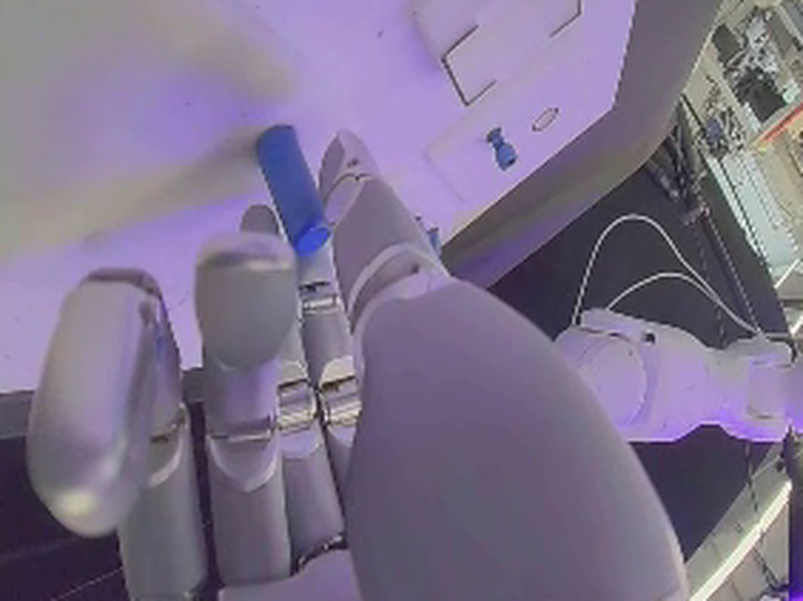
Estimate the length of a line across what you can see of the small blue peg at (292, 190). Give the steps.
True span ≈ 4.2 cm
Edges: (269, 130), (316, 249)
Span in pixels = √((316 - 269)² + (249 - 130)²) = 128 px
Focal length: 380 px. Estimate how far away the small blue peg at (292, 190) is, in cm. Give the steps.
Depth = focal length × true span / span in pixels = 380 × 4.2 / 128 = 12.5 cm
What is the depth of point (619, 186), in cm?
71.9
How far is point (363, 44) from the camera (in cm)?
13.3
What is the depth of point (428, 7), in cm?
12.8
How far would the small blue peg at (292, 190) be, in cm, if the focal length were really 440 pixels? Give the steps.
Depth = focal length × true span / span in pixels = 440 × 4.2 / 128 = 14.4 cm
